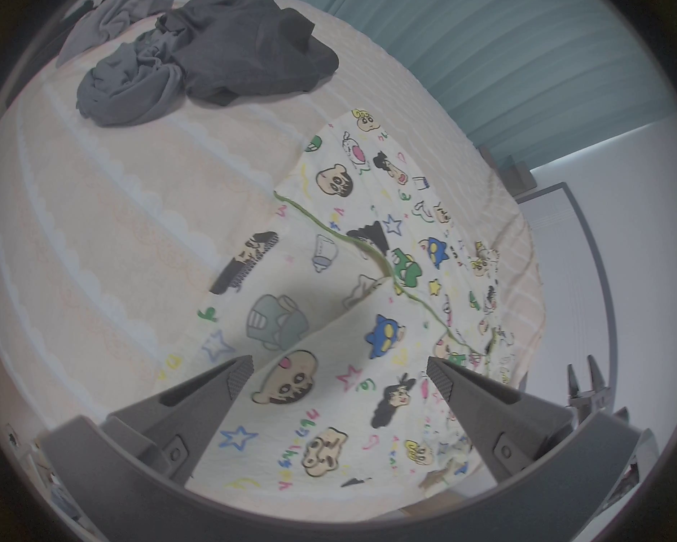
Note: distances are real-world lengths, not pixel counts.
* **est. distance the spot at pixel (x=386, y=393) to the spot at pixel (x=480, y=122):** 163.0 cm.
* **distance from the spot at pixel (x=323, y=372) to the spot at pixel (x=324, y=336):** 2.9 cm.
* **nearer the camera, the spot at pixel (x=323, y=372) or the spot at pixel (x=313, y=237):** The spot at pixel (x=323, y=372).
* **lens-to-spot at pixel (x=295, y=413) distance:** 11.9 cm.
